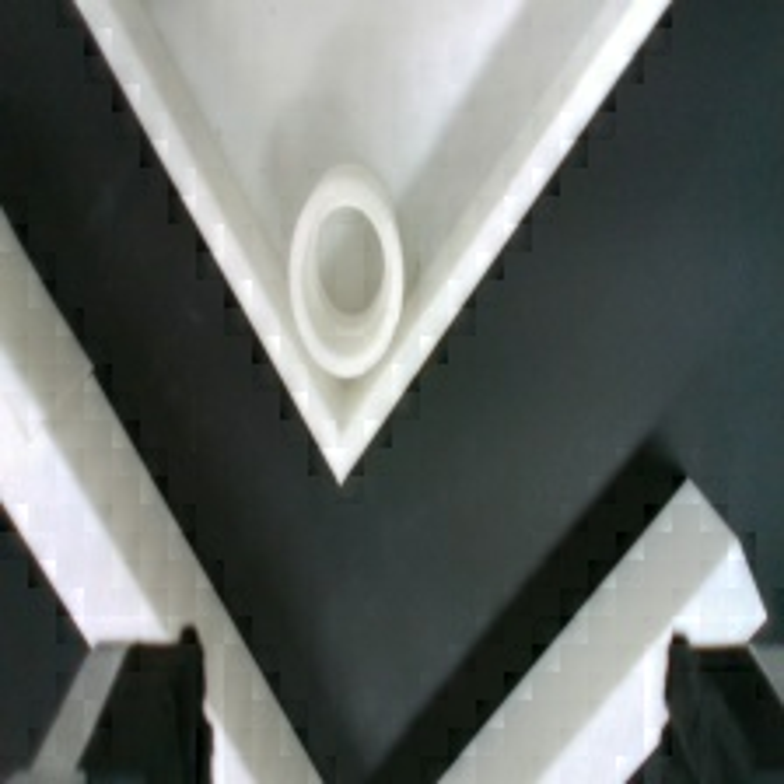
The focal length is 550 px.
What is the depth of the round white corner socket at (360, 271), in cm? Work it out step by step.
True size ~ 2.9 cm
Edge pixels: (292, 271), (400, 271)
Apparent size = 400 - 292 = 108 px
Distance = focal length * true size / apparent size = 550 * 2.9 / 108 = 14.8 cm
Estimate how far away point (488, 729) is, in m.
0.205
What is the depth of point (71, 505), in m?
0.164
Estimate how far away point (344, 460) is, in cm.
15.4
